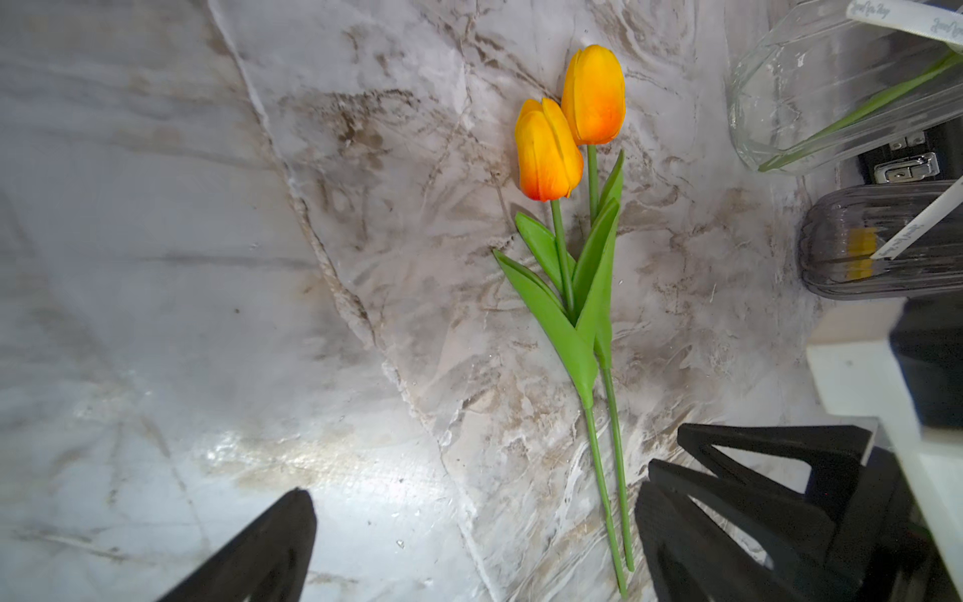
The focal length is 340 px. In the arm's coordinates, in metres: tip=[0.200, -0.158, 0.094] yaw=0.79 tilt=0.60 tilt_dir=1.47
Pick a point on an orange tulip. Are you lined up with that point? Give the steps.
Orange tulip: pixel (549, 157)
Spot straight below the gripper: (397, 405)
Gap right in the image ≈ 0.071 m
Gap up in the image ≈ 0.114 m
Image right, in the arm's axes = (cos(yaw), sin(yaw)) = (cos(0.79), sin(0.79)) = (0.704, 0.710)
Image up, in the arm's axes = (-sin(yaw), cos(yaw)) = (-0.710, 0.704)
Move = gap right × image right + gap up × image up = 0.071 × (0.704, 0.710) + 0.114 × (-0.710, 0.704) = (-0.031, 0.131) m
New position = tip + move = (0.200, -0.158) + (-0.031, 0.131) = (0.169, -0.027) m
Distance to move = √((-0.031)² + 0.131²) = 0.135 m
Lined up (within 0.02 m)? 0.135 ≥ 0.02, so no
